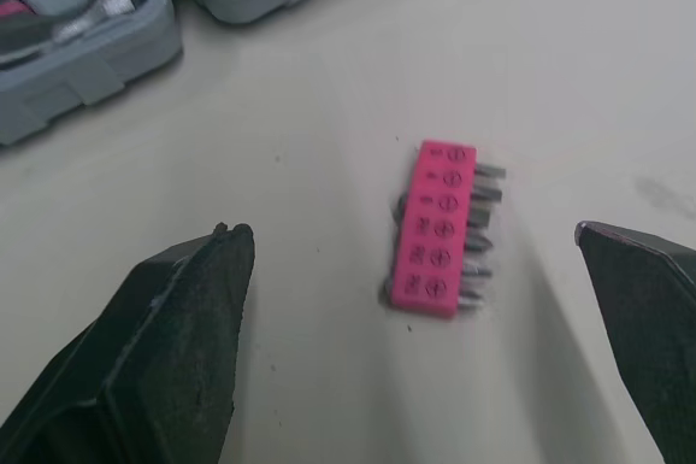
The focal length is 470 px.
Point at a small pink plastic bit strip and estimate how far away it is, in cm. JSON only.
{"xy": [442, 215], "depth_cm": 11.9}
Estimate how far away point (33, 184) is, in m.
0.138
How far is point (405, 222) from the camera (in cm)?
11.8
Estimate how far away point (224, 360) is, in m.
0.079
